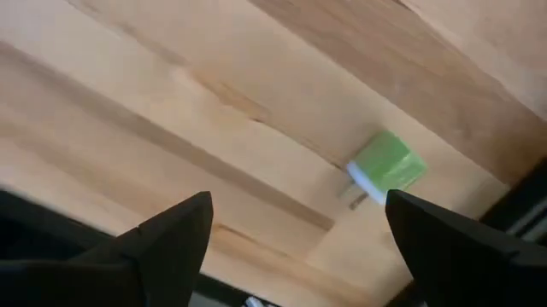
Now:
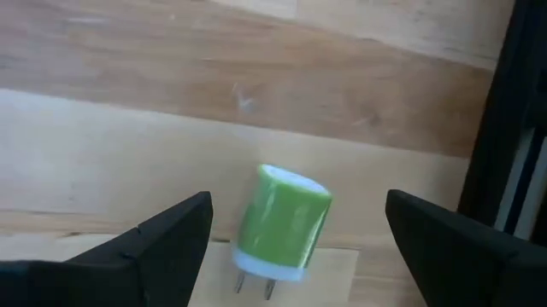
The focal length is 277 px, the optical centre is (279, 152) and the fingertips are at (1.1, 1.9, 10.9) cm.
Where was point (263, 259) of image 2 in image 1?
[368, 176]
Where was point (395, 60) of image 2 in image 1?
[501, 100]
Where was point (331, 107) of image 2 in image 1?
[447, 114]
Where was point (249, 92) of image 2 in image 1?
[405, 82]
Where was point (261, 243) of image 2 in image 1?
[370, 165]
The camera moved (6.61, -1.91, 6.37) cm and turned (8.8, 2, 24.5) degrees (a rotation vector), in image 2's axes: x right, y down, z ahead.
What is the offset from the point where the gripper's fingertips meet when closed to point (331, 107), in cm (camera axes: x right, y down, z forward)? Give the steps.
Match in image 1: (447, 114)
Lens distortion: small
Corrected for the turn = (447, 114) rotated by (-8.8, -2, -24.5) degrees = (409, 95)
Parallax in x = 409 - 331 = 78 px
Pixels from centre = 409 - 279 = 130 px
Depth = (focal length * move right - pixels from centre * move ahead) / parallax = (277 * 6.61 - 130 * 6.37) / 78 = (1830.97 - 828.1) / 78 = 1002.87 / 78 = 12.9 cm
Right of the camera = (x - centre x) * depth / focal length = (331 - 279) * 12.9 / 277 = 2.4 cm
Down from the camera = (y - centre y) * depth / focal length = (107 - 152) * 12.9 / 277 = -2.1 cm
From the fingertips = (right, down, depth) - fingertips = (2.4, -2.1, 12.9) - (1.1, 1.9, 10.9) = (1.3, -4.0, 2.0) cm
Is that point where the fingertips would close? no
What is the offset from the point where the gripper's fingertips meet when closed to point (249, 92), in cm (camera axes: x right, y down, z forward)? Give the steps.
Match in image 1: (405, 82)
Lens distortion: small
Corrected for the turn = (405, 82) rotated by (-8.8, -2, -24.5) degrees = (360, 84)
Parallax in x = 360 - 249 = 111 px
Pixels from centre = 360 - 279 = 81 px
Depth = (focal length * move right - pixels from centre * move ahead) / parallax = (277 * 6.61 - 81 * 6.37) / 111 = (1830.97 - 515.97) / 111 = 1315 / 111 = 11.8 cm
Right of the camera = (x - centre x) * depth / focal length = (249 - 279) * 11.8 / 277 = -1.3 cm
Down from the camera = (y - centre y) * depth / focal length = (92 - 152) * 11.8 / 277 = -2.6 cm
From the fingertips = (right, down, depth) - fingertips = (-1.3, -2.6, 11.8) - (1.1, 1.9, 10.9) = (-2.4, -4.5, 0.9) cm
Is that point where the fingertips would close? no
